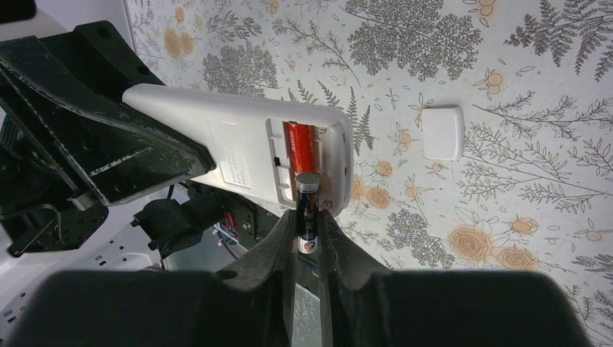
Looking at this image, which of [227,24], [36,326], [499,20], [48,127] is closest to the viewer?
[36,326]

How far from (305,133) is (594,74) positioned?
0.220 m

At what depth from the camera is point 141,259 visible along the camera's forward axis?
0.457 m

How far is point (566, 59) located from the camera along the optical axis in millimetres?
218

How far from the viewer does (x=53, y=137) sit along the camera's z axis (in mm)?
175

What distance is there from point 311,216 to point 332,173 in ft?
0.067

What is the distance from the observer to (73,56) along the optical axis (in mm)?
184

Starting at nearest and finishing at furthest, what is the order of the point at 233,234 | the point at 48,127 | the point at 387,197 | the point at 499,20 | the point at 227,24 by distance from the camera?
the point at 48,127 → the point at 499,20 → the point at 387,197 → the point at 227,24 → the point at 233,234

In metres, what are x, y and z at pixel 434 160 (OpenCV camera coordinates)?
(0.123, -0.016, 0.307)

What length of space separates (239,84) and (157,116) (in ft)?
0.949

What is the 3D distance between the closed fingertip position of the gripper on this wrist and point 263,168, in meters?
0.031

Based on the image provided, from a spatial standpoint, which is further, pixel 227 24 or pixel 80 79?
pixel 227 24

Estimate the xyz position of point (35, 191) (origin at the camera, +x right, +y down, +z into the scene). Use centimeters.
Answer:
(-20.9, 1.1, 23.6)

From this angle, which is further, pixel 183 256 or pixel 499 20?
pixel 183 256

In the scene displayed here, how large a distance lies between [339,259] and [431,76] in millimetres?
245

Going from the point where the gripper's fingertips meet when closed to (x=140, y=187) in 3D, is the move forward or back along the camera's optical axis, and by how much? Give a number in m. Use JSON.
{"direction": "forward", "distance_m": 0.037}

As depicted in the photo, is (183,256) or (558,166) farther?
(183,256)

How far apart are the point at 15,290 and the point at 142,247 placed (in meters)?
0.162

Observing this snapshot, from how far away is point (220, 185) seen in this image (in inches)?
6.80

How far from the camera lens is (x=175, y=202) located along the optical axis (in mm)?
520

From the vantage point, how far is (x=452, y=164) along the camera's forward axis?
29.7cm

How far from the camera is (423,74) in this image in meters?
0.280

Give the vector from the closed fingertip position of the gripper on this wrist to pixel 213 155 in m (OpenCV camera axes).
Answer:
(-0.048, -0.029, 0.011)

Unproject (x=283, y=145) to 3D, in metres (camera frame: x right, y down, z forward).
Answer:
(-0.011, -0.014, 0.139)

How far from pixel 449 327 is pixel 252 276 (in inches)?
1.92

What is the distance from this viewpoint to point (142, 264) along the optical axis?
460mm

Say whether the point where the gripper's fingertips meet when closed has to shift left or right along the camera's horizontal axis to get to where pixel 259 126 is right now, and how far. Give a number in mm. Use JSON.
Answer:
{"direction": "left", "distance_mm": 21}
